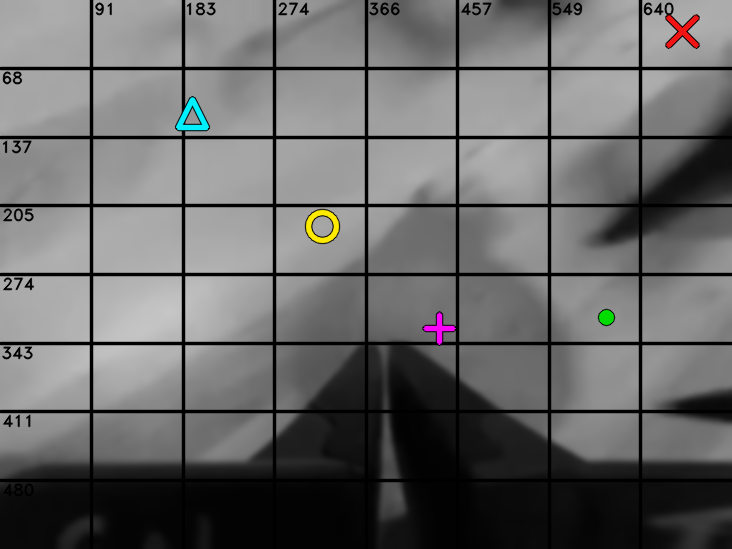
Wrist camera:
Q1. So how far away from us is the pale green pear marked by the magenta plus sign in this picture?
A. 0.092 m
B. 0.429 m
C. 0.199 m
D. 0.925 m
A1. C

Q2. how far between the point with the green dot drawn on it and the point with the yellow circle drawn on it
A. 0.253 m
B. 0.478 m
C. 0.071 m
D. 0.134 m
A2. D

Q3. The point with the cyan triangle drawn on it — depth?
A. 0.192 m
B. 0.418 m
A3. A

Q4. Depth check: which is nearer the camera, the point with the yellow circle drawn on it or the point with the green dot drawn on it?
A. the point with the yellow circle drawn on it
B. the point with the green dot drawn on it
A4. A

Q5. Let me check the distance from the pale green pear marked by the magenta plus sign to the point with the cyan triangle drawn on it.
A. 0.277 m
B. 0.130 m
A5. B

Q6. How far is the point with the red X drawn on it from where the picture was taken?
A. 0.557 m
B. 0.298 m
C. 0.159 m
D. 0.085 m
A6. B

